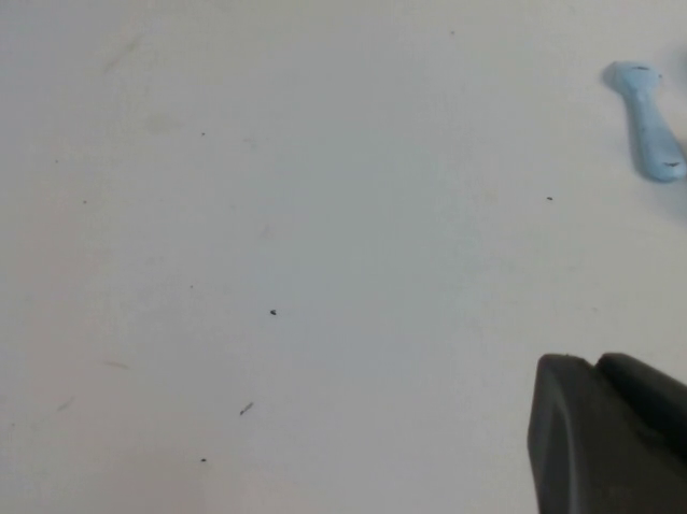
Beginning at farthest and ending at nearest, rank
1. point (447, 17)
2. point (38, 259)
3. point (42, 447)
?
point (447, 17), point (38, 259), point (42, 447)

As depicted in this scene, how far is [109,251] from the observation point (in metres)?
0.334

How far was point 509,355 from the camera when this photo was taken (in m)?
0.279

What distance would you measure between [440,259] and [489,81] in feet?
0.699

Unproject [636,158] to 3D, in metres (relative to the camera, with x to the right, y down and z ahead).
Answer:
(0.177, -0.060, 0.399)

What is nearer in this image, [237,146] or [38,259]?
[38,259]

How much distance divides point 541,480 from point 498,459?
135mm

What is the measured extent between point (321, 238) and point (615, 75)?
290 mm

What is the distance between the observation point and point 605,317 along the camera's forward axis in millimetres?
297

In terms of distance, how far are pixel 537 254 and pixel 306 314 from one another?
123 mm

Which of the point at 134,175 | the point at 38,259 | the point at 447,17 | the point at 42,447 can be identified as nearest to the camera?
the point at 42,447

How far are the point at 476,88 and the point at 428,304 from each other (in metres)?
0.232

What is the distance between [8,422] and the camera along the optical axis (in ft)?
0.836

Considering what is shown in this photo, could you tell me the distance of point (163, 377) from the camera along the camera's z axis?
0.271 m

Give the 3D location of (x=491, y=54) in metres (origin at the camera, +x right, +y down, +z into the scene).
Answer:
(0.117, -0.161, 0.522)

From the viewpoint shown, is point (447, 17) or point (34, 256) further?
point (447, 17)

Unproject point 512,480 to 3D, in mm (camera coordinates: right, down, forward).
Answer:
(60, 80, 235)

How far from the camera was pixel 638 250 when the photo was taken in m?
0.334

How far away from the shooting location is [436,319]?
0.970 feet

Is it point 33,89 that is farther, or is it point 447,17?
point 447,17

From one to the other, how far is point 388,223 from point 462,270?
0.171ft

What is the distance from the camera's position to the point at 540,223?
1.152ft

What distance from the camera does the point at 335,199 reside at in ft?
1.209
